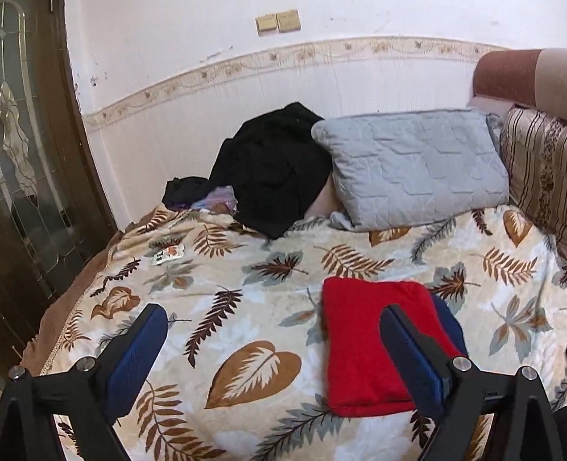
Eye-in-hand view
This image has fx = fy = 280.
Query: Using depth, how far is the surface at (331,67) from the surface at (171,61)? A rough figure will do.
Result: ~685 millimetres
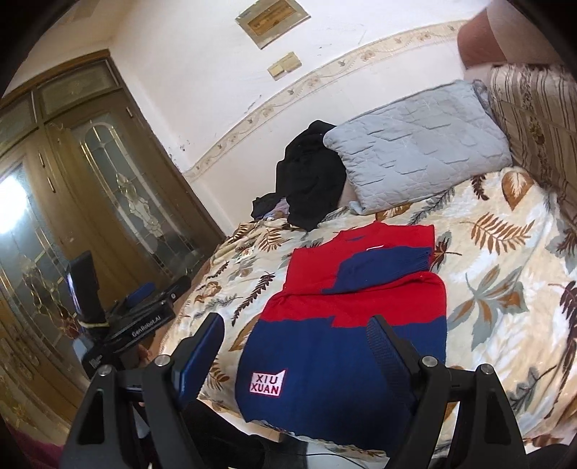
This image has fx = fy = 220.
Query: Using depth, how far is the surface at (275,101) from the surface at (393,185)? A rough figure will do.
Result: ~801 millimetres
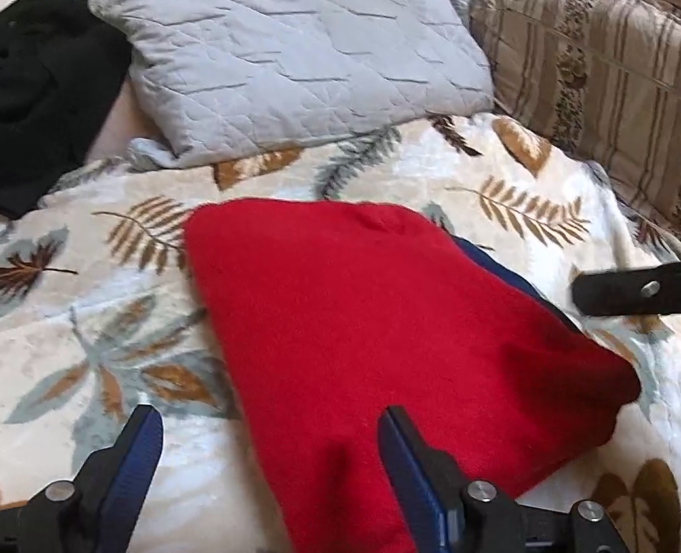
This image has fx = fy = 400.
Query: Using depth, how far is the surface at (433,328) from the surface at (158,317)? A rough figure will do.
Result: ~199 millimetres
